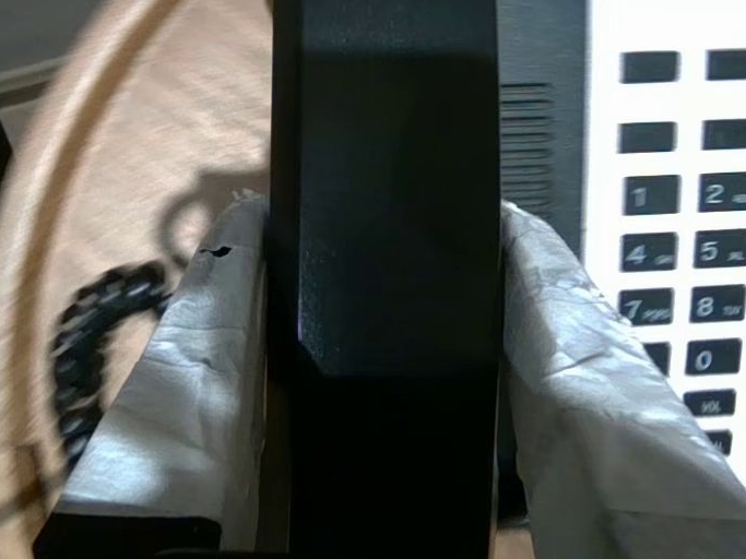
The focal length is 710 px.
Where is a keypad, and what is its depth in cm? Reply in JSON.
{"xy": [649, 249], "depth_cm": 18.1}
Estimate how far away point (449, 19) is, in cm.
10.3
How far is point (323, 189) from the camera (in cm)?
9.9
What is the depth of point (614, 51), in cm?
17.2
